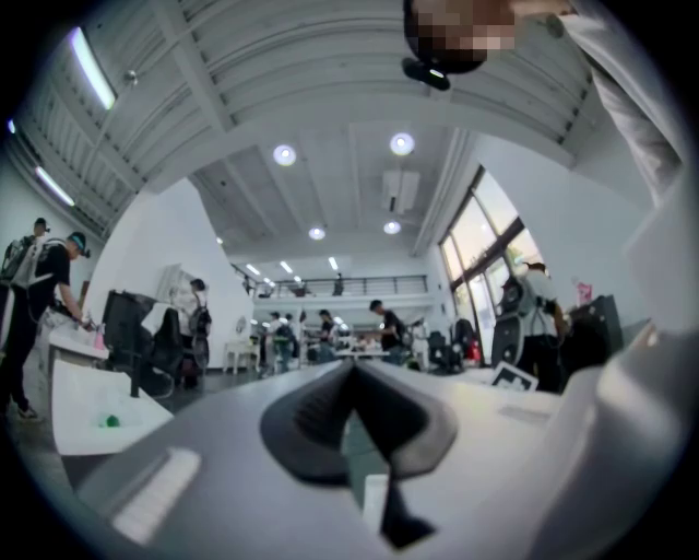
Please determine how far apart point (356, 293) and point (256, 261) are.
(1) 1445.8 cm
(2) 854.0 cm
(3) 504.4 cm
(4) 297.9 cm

3

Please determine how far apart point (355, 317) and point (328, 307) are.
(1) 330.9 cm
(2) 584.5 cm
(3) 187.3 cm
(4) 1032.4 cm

3

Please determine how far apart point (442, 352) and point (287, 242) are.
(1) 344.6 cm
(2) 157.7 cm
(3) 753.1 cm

3

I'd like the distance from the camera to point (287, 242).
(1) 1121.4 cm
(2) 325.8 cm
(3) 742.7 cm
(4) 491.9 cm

3

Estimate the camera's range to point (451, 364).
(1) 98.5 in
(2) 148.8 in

2

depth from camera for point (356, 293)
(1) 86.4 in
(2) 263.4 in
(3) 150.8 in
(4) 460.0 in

2

